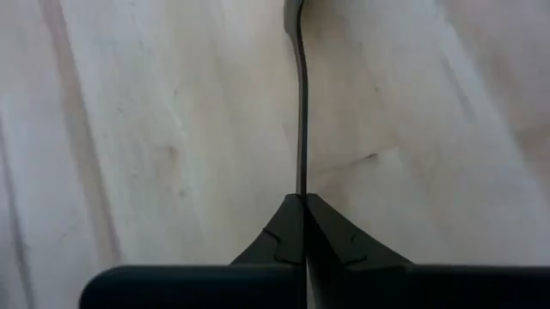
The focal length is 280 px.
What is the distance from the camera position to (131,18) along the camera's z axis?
0.473ft

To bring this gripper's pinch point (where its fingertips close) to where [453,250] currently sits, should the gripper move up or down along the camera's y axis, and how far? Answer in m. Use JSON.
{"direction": "down", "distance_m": 0.019}

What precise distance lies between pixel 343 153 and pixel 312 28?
0.063m

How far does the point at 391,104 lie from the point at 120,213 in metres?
0.133

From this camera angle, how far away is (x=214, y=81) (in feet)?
0.440

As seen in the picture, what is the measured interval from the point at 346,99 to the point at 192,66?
0.076m

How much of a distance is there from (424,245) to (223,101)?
4.23 inches

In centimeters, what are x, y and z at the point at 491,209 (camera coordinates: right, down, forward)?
(8.8, 2.2, 11.4)

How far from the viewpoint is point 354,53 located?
13.1cm

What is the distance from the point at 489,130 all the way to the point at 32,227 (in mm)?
211

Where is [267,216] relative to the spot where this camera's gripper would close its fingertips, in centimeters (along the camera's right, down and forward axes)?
(-1.4, 0.7, 1.1)

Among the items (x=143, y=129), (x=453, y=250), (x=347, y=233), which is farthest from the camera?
(x=143, y=129)

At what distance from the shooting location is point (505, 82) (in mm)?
122

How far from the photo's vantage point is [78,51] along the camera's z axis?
0.143 meters

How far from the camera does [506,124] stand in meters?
0.119

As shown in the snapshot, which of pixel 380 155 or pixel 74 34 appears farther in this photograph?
pixel 74 34

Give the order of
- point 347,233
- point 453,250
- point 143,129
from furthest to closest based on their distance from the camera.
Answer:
point 143,129, point 453,250, point 347,233

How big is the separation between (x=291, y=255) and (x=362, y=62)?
102mm

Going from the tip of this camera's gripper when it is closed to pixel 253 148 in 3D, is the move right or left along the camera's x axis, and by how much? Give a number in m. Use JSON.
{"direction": "left", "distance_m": 0.021}

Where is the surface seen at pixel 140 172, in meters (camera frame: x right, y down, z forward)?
(-0.064, 0.007, 0.129)

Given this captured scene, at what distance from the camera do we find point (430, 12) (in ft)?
0.430

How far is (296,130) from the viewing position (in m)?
0.126

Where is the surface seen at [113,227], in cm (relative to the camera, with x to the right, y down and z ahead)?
(-7.4, 3.2, 12.5)

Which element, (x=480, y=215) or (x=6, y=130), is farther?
(x=6, y=130)

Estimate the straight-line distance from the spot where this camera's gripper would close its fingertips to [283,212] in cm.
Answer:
2.3

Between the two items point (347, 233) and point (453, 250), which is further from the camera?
point (453, 250)

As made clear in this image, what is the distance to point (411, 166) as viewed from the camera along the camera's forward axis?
0.119 m
